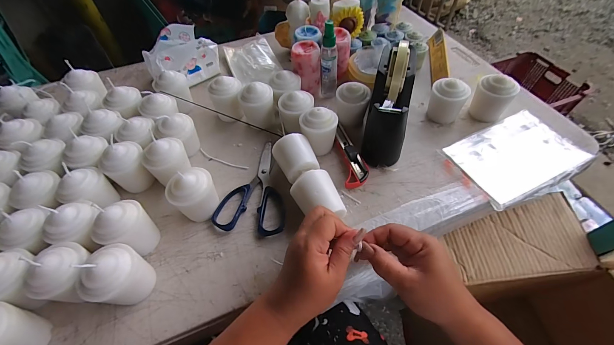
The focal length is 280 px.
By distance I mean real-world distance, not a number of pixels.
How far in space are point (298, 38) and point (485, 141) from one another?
0.363 meters

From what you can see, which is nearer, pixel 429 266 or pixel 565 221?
pixel 429 266

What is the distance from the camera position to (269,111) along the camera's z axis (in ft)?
1.540

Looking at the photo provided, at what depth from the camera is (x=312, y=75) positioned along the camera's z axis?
493 mm

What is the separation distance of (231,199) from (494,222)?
43.2 cm

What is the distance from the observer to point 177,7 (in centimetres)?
119.7

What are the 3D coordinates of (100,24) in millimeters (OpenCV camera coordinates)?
(-1189, -849, 1585)

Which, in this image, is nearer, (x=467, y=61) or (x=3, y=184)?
(x=3, y=184)

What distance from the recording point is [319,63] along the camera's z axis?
0.489m

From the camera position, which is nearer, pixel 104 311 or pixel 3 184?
pixel 104 311

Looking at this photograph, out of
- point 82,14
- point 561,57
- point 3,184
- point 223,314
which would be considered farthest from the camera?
point 561,57

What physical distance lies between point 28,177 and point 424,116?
23.31 inches

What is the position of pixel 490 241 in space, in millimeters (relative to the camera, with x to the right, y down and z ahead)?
(301, 114, 453)

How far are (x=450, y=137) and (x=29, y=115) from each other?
688mm

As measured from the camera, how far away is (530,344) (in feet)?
1.892

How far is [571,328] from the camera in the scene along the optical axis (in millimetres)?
505

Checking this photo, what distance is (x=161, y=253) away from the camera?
0.356 metres

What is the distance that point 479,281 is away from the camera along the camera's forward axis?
1.404ft

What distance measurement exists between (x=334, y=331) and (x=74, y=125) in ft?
1.651

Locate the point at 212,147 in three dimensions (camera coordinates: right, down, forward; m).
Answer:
(-0.161, -0.042, 0.471)

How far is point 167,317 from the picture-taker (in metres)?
0.312

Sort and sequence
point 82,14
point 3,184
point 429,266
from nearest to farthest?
point 429,266
point 3,184
point 82,14

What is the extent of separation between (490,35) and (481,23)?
17.8 cm
